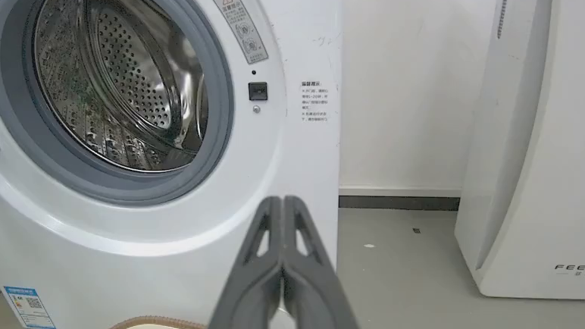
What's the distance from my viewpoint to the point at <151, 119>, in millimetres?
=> That's 892 mm.
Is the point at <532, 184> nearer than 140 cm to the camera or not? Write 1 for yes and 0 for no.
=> 1
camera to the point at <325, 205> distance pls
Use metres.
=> The depth is 0.489 m.
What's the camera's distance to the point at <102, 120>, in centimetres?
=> Depth: 82.9 cm.
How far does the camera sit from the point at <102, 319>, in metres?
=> That's 0.642 m.
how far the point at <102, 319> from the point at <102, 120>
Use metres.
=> Estimated: 0.433 m.
